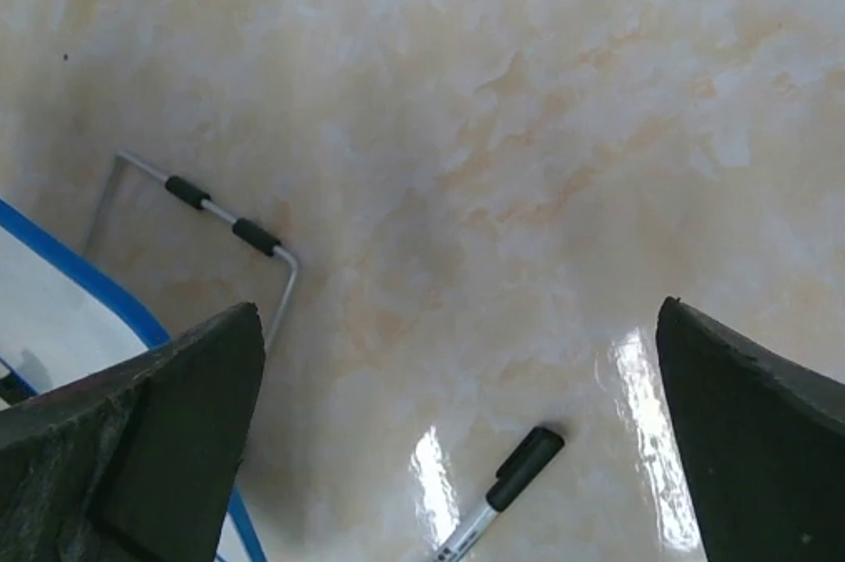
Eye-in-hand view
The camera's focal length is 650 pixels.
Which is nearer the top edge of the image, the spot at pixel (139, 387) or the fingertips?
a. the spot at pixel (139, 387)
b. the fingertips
b

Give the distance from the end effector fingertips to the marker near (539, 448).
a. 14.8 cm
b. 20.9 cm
a

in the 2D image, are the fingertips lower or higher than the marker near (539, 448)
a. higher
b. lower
a

